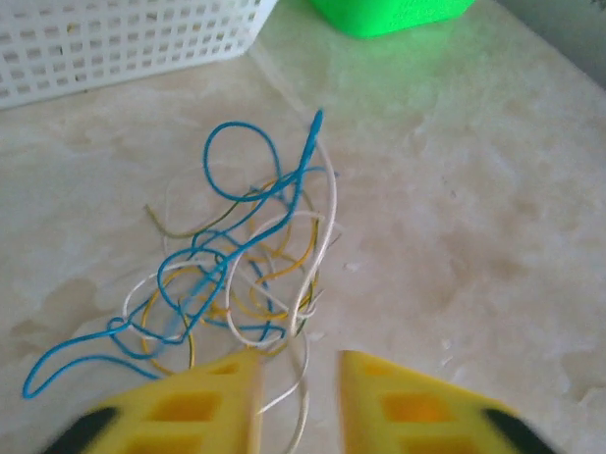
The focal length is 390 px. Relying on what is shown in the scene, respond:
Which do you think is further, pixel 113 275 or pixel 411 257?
pixel 411 257

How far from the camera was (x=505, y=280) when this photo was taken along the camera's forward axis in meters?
0.272

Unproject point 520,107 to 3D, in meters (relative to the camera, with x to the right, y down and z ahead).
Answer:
(0.220, -0.122, 0.393)

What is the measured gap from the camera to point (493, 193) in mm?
315

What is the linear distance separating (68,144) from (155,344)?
135 millimetres

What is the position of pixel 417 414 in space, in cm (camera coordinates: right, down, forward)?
(2.2, 3.6, 7.3)

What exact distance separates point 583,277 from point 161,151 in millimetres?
321

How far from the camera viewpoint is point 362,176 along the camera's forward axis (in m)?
0.284

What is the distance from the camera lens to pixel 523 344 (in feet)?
0.817

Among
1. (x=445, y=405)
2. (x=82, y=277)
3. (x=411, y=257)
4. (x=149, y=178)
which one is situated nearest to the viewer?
(x=445, y=405)

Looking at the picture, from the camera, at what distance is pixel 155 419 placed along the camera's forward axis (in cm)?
6.6

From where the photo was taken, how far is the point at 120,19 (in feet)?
0.667

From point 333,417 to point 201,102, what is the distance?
8.73 inches

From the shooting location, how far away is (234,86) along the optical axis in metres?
0.294

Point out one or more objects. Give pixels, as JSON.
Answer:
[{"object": "cables", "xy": [234, 275]}]

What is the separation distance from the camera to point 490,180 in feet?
1.055

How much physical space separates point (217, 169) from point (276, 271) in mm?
79

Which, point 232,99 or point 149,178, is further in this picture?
point 232,99
